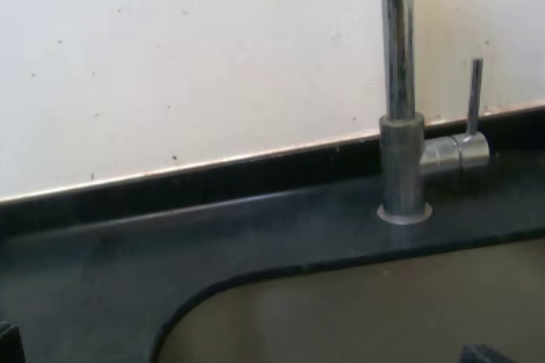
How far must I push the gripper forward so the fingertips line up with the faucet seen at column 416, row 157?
approximately 11.3 in
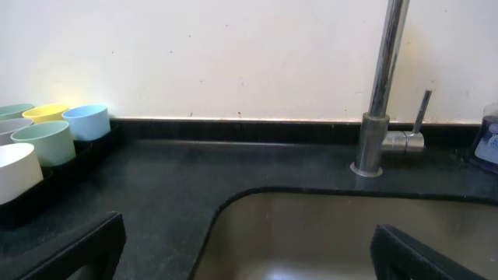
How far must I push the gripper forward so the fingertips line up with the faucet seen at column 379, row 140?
approximately 10.5 in
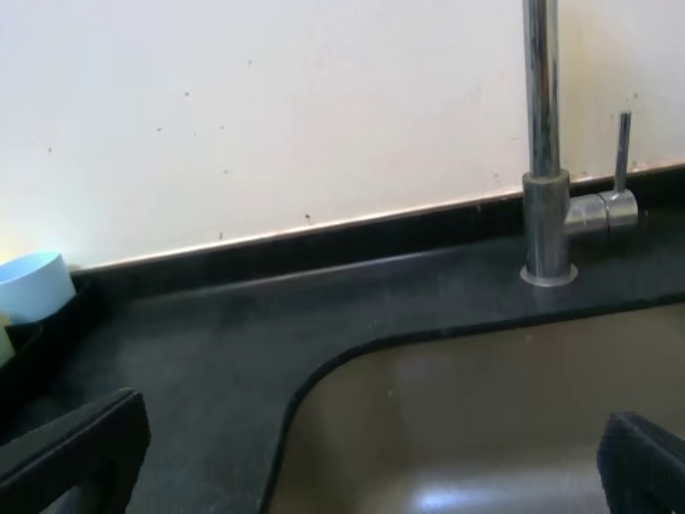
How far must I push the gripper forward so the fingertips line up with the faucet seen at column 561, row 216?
approximately 11.3 in
